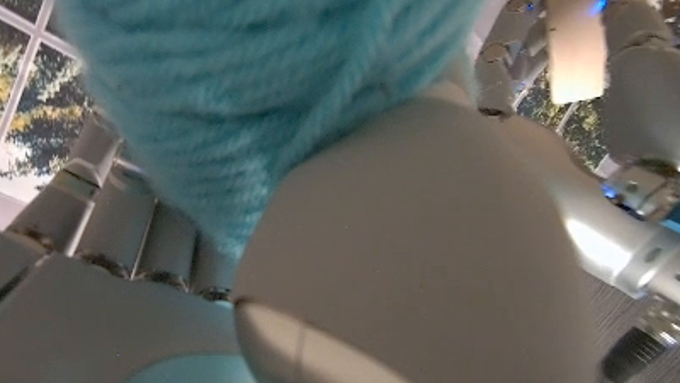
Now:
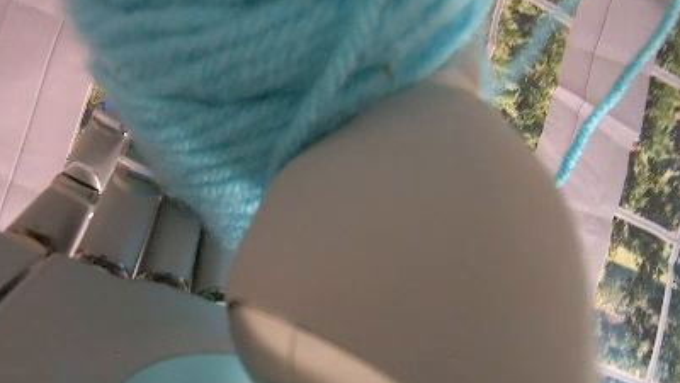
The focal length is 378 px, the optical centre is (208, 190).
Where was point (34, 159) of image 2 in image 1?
out of view
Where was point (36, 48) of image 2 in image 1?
out of view
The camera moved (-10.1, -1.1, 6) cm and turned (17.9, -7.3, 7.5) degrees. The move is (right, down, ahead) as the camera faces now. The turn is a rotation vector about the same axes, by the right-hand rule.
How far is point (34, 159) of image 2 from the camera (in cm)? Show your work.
Match in image 1: out of view, so can't triangulate
Estimated depth ≈ 42.5 cm
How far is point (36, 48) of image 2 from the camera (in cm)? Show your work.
Match in image 1: out of view, so can't triangulate
Estimated depth ≈ 41.8 cm
